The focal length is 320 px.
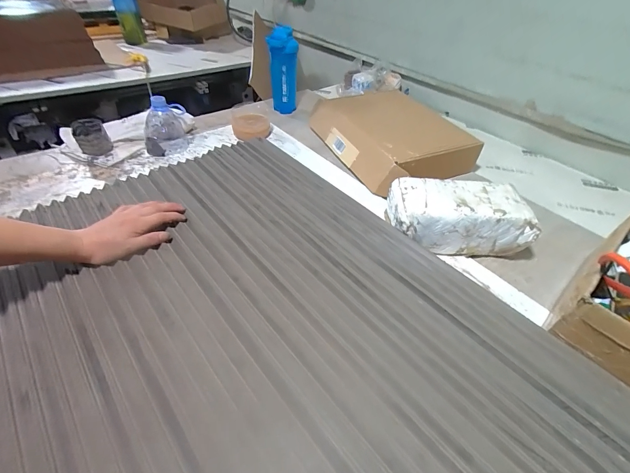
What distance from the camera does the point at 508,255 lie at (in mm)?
596

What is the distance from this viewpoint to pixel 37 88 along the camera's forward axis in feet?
4.293

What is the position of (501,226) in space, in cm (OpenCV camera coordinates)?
(32.3, -1.9, 54.0)

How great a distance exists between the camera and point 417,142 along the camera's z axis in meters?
0.860

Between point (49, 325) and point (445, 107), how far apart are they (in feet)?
3.980

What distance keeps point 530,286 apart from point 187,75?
1.652 meters

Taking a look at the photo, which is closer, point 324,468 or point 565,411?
point 324,468

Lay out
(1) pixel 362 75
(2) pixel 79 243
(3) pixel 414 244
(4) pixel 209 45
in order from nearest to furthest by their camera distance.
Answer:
(2) pixel 79 243 < (3) pixel 414 244 < (1) pixel 362 75 < (4) pixel 209 45

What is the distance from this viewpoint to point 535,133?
0.945 m

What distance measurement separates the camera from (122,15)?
6.635 ft

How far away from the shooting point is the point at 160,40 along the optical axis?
2.026 meters

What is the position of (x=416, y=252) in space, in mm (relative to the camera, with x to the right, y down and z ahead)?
(169, 25, 521)

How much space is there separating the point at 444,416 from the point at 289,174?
492 mm

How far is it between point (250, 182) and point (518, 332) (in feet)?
1.690

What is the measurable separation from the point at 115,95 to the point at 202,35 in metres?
0.639

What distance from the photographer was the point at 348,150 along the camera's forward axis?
807 millimetres

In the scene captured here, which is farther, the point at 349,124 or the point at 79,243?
the point at 349,124

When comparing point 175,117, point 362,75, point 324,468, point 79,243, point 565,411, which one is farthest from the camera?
point 362,75

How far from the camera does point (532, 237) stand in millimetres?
546

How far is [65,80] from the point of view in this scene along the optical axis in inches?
55.15

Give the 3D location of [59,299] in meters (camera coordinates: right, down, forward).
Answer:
(-0.341, 0.083, 0.431)

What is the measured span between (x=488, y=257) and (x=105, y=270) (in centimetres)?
65.3
